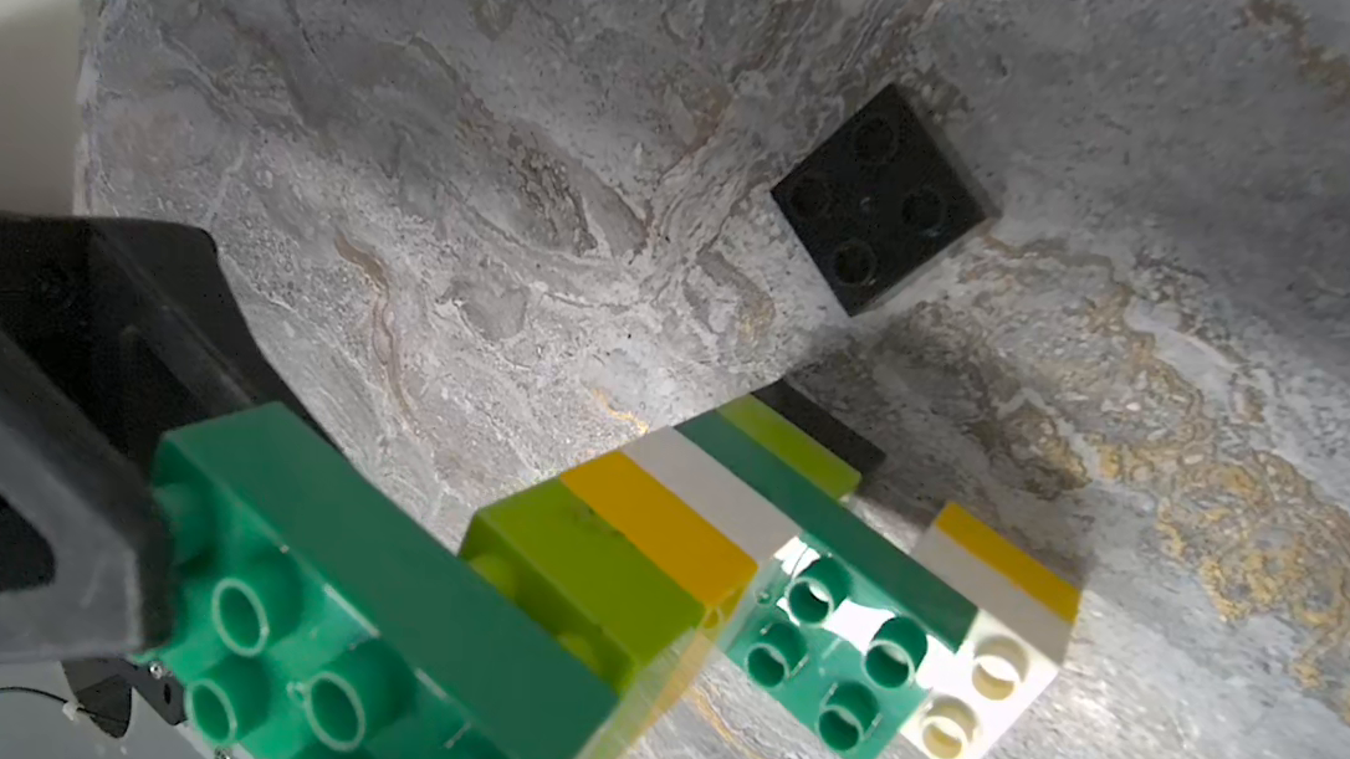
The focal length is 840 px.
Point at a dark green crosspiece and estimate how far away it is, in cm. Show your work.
Location: (417, 718)
Edge pixels: (254, 758), (439, 545)
Size in the image = √((439 - 254)² + (758 - 545)²) = 282 px
Physical size ≈ 3.3 cm
Depth = focal length · physical size / size in the image = 840 · 3.3 / 282 = 9.8 cm
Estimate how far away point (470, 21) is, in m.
0.243
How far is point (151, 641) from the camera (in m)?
0.099
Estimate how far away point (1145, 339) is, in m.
0.165
